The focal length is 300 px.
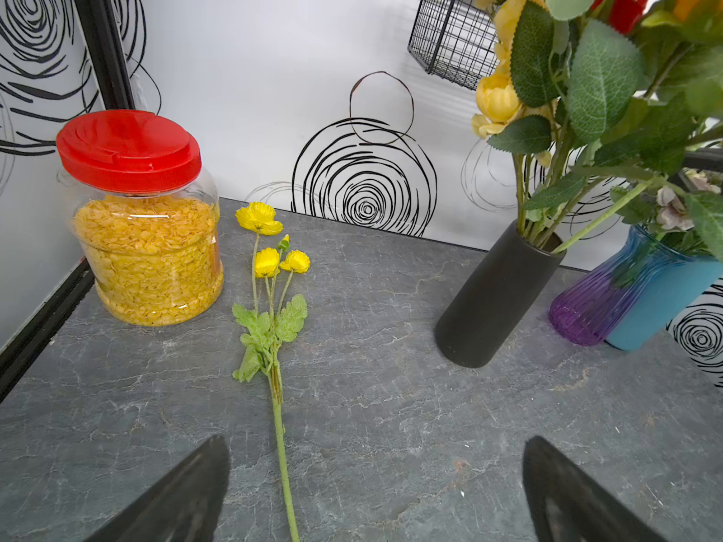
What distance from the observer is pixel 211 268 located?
39.6cm

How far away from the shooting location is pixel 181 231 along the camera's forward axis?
329 mm

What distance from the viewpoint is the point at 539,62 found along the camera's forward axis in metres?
0.226

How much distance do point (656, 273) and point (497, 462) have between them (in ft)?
1.276

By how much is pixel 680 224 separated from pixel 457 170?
0.366 m

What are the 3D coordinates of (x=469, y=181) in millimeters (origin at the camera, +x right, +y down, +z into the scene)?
(236, -182, 648)

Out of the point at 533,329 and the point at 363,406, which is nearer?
the point at 363,406

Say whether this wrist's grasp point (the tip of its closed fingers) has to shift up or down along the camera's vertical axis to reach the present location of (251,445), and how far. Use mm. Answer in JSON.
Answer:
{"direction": "down", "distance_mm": 121}

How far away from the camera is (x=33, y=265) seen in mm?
401

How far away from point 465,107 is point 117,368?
636 millimetres

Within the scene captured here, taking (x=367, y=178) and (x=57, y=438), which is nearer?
(x=57, y=438)

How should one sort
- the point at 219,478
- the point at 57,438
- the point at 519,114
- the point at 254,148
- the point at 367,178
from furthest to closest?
the point at 367,178 → the point at 254,148 → the point at 57,438 → the point at 519,114 → the point at 219,478

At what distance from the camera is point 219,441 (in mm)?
95

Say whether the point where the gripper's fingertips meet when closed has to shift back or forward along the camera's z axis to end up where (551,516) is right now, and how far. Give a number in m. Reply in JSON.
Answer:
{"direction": "back", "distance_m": 0.017}

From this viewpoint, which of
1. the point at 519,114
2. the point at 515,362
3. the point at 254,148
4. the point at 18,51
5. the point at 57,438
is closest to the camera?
the point at 519,114

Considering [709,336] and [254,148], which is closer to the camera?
[254,148]

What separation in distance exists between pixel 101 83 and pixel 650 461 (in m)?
0.971

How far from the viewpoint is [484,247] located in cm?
75.3

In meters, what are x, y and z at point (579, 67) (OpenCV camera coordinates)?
(0.138, -0.120, 0.186)

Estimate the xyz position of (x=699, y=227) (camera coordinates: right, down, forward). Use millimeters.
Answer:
(198, -24, 167)

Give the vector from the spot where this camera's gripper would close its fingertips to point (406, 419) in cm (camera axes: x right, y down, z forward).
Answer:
(5.4, 12.7, 28.9)

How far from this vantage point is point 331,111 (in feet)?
1.827

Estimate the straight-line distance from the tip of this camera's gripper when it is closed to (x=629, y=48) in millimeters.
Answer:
251

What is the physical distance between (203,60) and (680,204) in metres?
0.710

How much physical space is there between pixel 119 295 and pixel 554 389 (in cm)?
61.4

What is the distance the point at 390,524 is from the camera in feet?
1.000

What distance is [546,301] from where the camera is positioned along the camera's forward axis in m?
0.637
